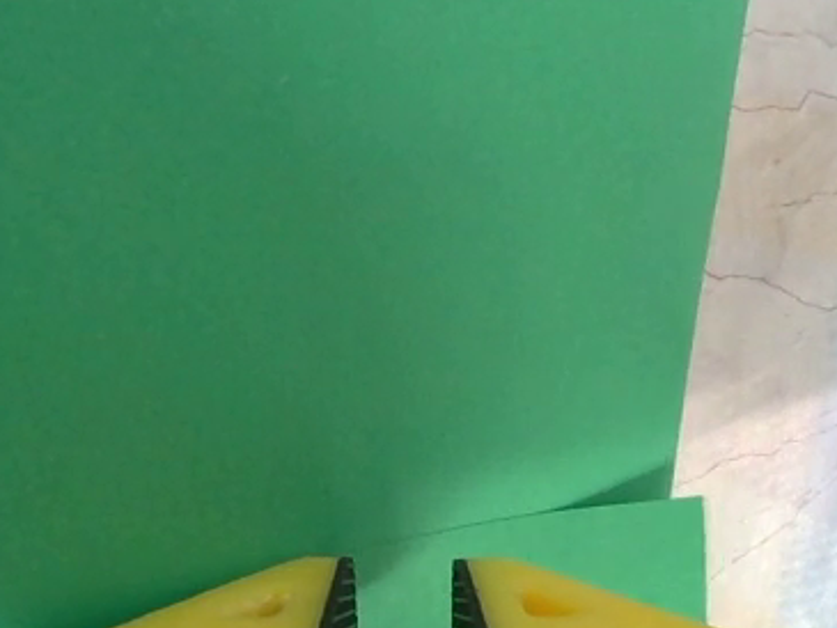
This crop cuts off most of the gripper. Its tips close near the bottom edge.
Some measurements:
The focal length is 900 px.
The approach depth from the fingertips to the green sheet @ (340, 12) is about 1.2 cm.
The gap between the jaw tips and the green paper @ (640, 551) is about 4.7 cm.
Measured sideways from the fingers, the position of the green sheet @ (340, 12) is 0.5 cm to the left.
